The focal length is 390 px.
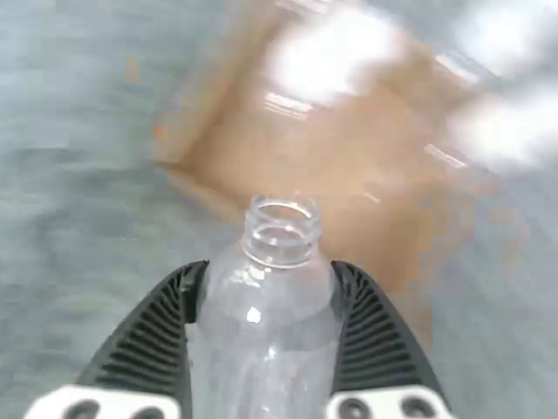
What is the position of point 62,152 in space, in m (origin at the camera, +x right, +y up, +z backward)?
(-0.144, 0.037, -0.253)

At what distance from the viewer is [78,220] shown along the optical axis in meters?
0.248

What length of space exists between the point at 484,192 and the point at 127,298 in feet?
0.895

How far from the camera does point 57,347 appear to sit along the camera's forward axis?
0.778 ft

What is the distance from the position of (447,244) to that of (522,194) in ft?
0.258

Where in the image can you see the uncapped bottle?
(277, 336)

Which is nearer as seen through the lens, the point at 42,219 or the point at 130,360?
the point at 130,360

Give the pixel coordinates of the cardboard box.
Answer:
(289, 149)

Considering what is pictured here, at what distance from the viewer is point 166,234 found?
258 millimetres

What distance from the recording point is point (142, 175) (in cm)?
26.4

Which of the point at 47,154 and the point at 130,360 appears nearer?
the point at 130,360

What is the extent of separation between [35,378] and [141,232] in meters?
0.104

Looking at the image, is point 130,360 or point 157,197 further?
point 157,197

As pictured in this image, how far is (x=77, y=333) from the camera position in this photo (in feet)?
0.786

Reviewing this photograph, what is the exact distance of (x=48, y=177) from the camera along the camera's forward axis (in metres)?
0.248

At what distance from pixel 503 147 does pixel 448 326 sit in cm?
15.1

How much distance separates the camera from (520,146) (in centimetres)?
32.2

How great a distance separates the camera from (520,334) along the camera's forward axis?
29.8 centimetres

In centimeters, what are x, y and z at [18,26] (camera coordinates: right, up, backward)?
(-18.0, 12.3, -26.2)
